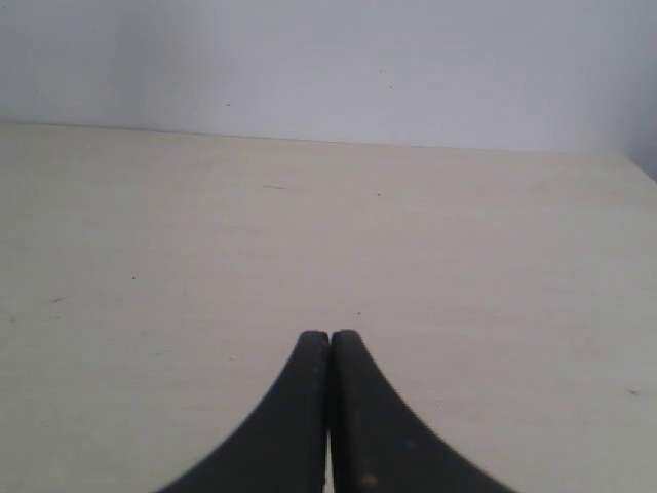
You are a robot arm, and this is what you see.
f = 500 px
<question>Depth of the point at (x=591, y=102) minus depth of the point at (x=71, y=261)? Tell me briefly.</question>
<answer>The point at (x=591, y=102) is 20.2 cm farther back.</answer>
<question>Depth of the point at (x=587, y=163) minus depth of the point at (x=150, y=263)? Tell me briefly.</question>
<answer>The point at (x=587, y=163) is 22.6 cm farther back.</answer>
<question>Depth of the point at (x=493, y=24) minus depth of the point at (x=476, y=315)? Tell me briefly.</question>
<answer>The point at (x=493, y=24) is 18.3 cm farther back.</answer>
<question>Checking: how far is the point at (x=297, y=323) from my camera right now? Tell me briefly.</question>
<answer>Roughly 39.7 cm from the viewpoint.</answer>
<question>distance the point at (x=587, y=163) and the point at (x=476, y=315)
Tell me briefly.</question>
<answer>I get 37.7 cm.</answer>
